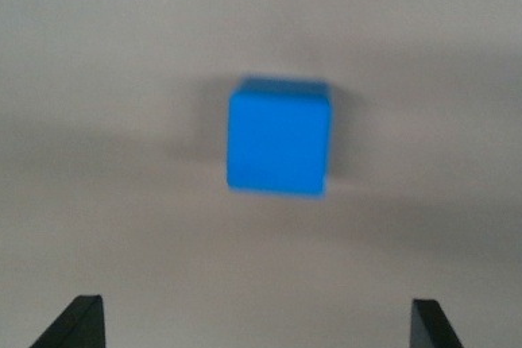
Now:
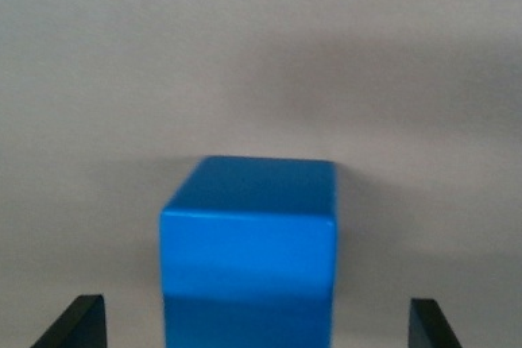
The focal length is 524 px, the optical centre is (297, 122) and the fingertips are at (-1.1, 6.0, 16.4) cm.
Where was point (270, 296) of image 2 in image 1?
[291, 154]
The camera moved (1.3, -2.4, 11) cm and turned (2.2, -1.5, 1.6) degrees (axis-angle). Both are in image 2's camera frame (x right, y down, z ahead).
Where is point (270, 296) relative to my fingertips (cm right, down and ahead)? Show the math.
In image 1: (291, 154)
Lens distortion: small
Corrected for the turn = (291, 154) rotated by (-2.2, 1.5, -1.6) degrees = (306, 174)
Shift in y = 174 − 296 = -122 px
Pixels from centre = 174 − 122 = 52 px
Depth = (focal length × move down − pixels from centre × move ahead) / shift = (524 × (-2.4) − 52 × 11) / (-122) = (-1257.6 − 572) / (-122) = -1829.6 / (-122) = 15.0 cm
Right of the camera = (x − centre x) × depth / focal length = (270 − 297) × 15.0 / 524 = -0.8 cm
Down from the camera = (y − centre y) × depth / focal length = (296 − 122) × 15.0 / 524 = 5.0 cm
Offset = (right, down, depth) − fingertips = (-0.8, 5.0, 15.0) − (-1.1, 6.0, 16.4) = (0.3, -1.0, -1.4) cm
Is that point where the fingertips would close? maybe
